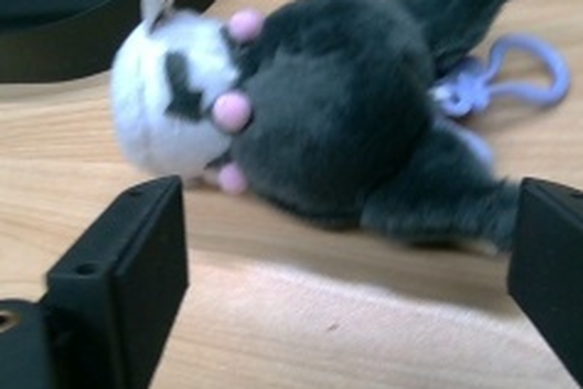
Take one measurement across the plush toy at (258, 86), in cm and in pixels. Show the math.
Real size ≈ 10.5 cm
Opposite edges: (114, 80), (461, 96)
Apparent size = √((461 - 114)² + (96 - 80)²) = 347 px
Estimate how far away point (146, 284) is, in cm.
7.7
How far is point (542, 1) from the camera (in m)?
0.200
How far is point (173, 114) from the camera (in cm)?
15.6
